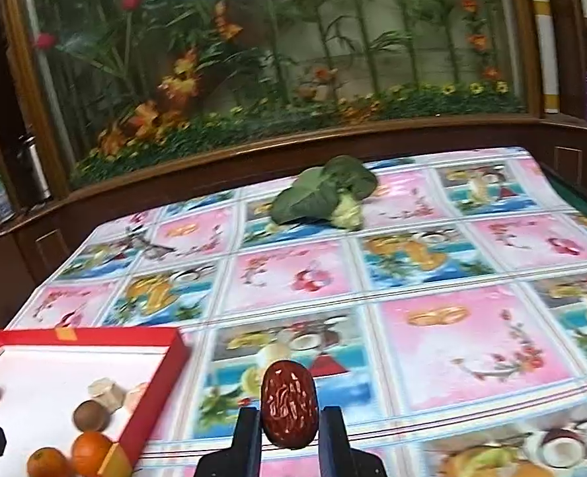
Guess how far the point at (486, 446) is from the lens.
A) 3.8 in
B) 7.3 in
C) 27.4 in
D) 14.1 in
B

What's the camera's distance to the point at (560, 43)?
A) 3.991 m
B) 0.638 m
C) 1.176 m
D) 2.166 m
C

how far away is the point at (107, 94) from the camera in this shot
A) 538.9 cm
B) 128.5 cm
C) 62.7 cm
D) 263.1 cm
B

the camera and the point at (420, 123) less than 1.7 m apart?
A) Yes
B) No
A

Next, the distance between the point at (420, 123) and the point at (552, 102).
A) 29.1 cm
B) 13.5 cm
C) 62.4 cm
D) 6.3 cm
C

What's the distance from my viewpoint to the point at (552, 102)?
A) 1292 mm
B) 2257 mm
A

